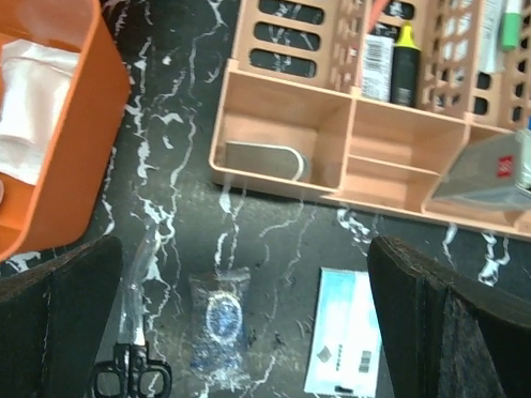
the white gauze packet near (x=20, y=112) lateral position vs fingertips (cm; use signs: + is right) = -16
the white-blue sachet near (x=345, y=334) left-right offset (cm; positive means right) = 7
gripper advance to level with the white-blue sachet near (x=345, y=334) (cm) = 5
